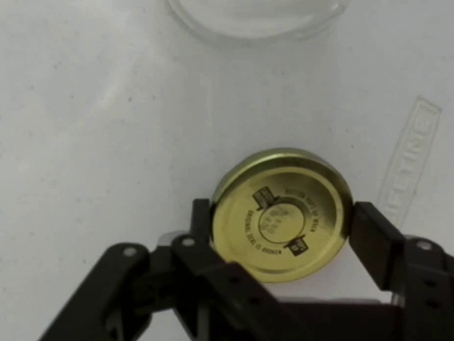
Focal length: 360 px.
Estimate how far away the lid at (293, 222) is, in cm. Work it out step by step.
Actual span ≈ 6.7 cm
Opposite edges: (223, 178), (338, 251)
Apparent span = √((338 - 223)² + (251 - 178)²) = 136 px
Distance from the camera = focal length × actual span / apparent span = 360 × 6.7 / 136 = 17.7 cm
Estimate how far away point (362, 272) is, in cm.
19.0
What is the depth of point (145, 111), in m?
0.167
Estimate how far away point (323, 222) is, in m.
0.168
